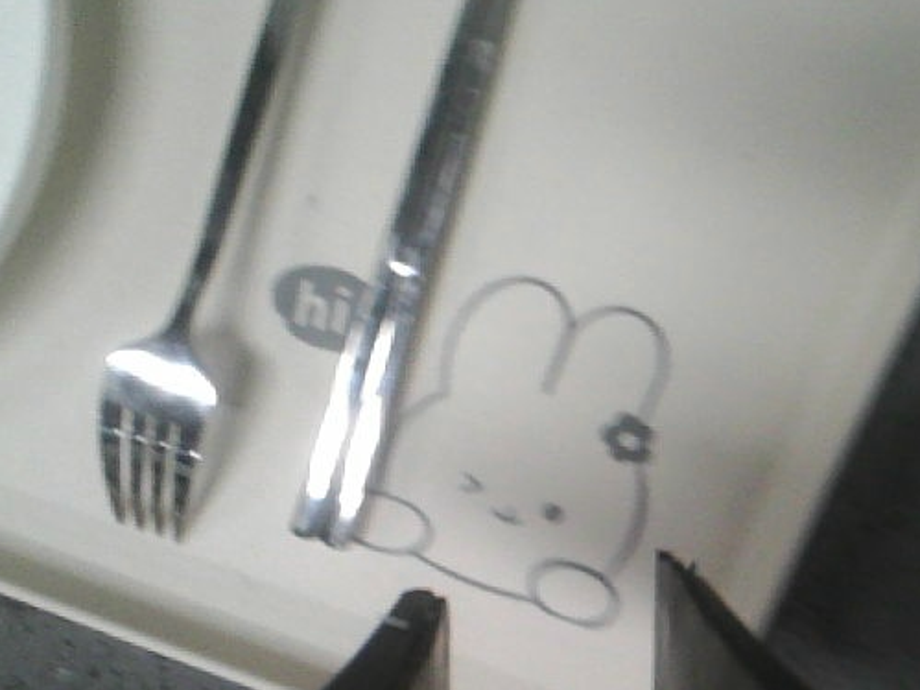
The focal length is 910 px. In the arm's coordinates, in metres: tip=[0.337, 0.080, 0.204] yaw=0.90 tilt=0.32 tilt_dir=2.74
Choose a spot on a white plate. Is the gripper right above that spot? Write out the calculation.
White plate: pixel (11, 47)
Going straight down, the gripper lands at: (593, 527)
Offset right in the picture ~ -0.124 m
Offset up in the picture ~ 0.107 m
Picture right, in the arm's axes = (cos(yaw), sin(yaw)) = (cos(0.90), sin(0.90)) = (0.622, 0.783)
Picture up, in the arm's axes = (-sin(yaw), cos(yaw)) = (-0.783, 0.622)
Move = offset right * picture right + offset up * picture up = -0.124 * (0.622, 0.783) + 0.107 * (-0.783, 0.622) = (-0.161, -0.031) m
New position = tip + move = (0.337, 0.080) + (-0.161, -0.031) = (0.176, 0.049) m
Length of the move = sqrt((-0.161)**2 + (-0.031)**2) = 0.164 m
Lined up (within 0.02 m)? 0.164 >= 0.02, so no
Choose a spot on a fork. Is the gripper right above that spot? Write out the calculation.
Fork: pixel (159, 401)
Going straight down, the gripper lands at: (593, 527)
Offset right in the picture ~ -0.090 m
Offset up in the picture ~ 0.030 m
Picture right, in the arm's axes = (cos(yaw), sin(yaw)) = (cos(0.90), sin(0.90)) = (0.622, 0.783)
Picture up, in the arm's axes = (-sin(yaw), cos(yaw)) = (-0.783, 0.622)
Move = offset right * picture right + offset up * picture up = -0.090 * (0.622, 0.783) + 0.030 * (-0.783, 0.622) = (-0.079, -0.052) m
New position = tip + move = (0.337, 0.080) + (-0.079, -0.052) = (0.258, 0.028) m
Length of the move = sqrt((-0.079)**2 + (-0.052)**2) = 0.095 m
Lined up (within 0.02 m)? 0.095 >= 0.02, so no
